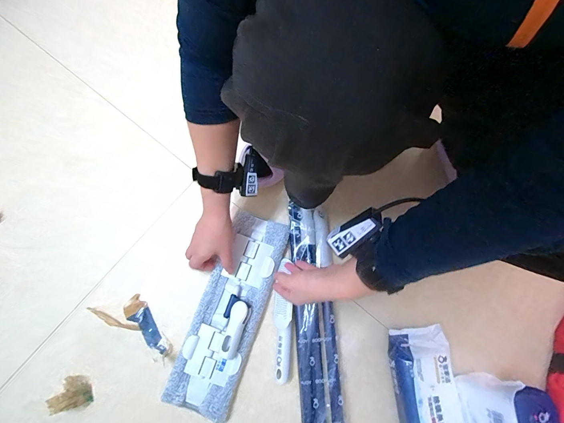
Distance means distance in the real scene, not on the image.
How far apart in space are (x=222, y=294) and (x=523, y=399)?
50.1cm

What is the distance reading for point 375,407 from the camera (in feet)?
1.671

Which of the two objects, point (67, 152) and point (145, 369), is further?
point (67, 152)

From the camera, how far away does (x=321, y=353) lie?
51.0 centimetres

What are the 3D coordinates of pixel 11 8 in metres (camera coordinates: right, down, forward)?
(-0.643, -0.484, 0.669)

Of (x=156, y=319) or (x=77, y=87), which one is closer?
(x=156, y=319)

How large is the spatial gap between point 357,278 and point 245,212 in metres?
0.292

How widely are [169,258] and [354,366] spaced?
1.361ft

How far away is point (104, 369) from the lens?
517 mm

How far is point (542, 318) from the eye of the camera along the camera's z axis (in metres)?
0.565

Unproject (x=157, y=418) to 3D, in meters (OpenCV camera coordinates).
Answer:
(-0.222, 0.369, 0.501)

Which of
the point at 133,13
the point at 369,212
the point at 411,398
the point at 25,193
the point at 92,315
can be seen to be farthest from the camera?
the point at 133,13

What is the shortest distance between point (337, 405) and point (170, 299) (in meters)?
0.359

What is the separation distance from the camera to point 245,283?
21.09 inches

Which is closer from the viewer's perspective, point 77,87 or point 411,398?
point 411,398

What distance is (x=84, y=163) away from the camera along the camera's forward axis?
0.653 m

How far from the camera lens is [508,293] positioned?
591mm

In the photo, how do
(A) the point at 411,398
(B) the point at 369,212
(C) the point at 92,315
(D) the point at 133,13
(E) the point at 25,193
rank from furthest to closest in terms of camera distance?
(D) the point at 133,13 → (E) the point at 25,193 → (C) the point at 92,315 → (A) the point at 411,398 → (B) the point at 369,212

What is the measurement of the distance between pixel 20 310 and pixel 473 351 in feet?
2.880

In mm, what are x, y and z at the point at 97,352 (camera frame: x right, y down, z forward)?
(-341, 262, 521)

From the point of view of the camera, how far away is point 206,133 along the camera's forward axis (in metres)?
0.378

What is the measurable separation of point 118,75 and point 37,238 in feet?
1.371

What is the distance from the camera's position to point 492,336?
0.565 meters
